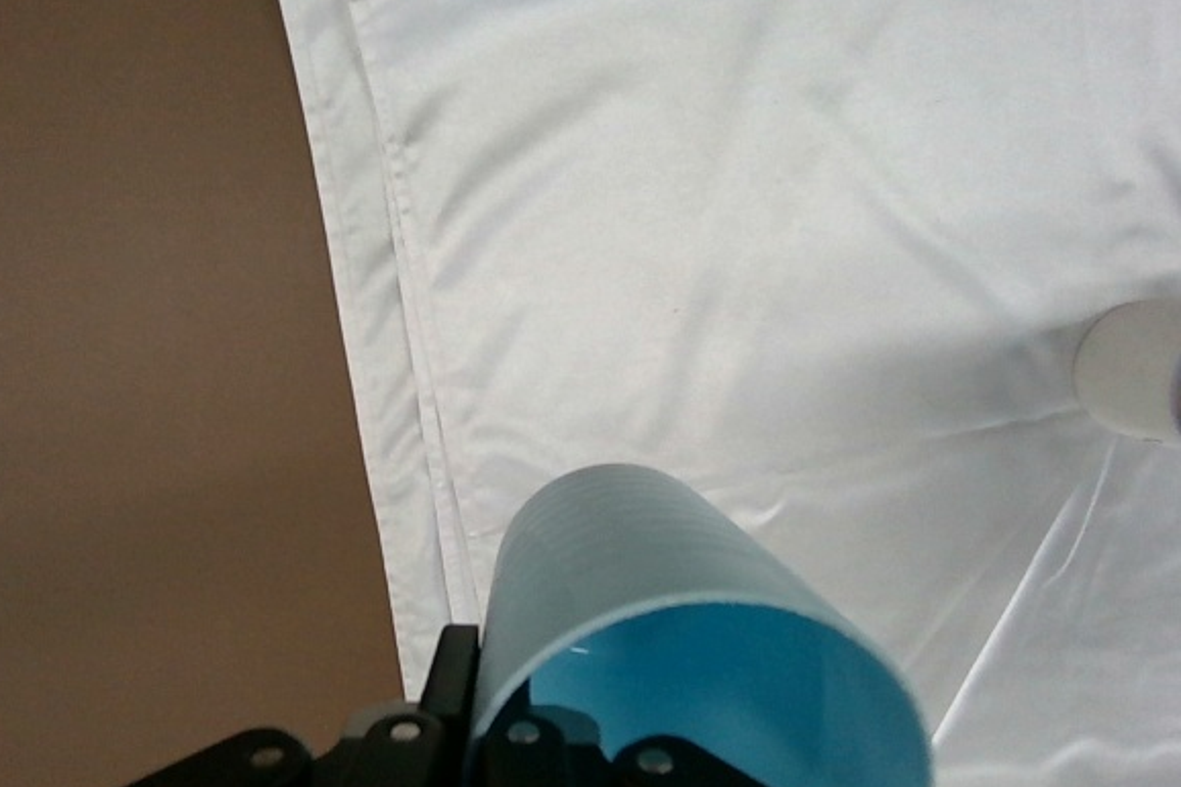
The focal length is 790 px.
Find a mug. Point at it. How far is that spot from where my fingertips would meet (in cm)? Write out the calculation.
Where the fingertips would meet: pixel (483, 694), depth ≈ 16.4 cm
Mug: pixel (1137, 366), depth ≈ 45.8 cm
Forward = object depth − fingertip depth = 45.8 − 16.4 = 29.4 cm
Right of the fingertips ≈ 36.3 cm
Down from the fingertips ≈ -7.9 cm
Total distance = √(forward² + right² + down²) = √(29.4² + 36.3² + (-7.9)²) = 47.4 cm
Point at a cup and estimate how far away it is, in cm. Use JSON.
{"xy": [648, 571], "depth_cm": 12.7}
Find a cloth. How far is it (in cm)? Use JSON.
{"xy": [732, 203], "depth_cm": 49.7}
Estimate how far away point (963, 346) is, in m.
0.51
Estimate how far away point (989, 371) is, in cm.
51.5
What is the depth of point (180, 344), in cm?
50.9
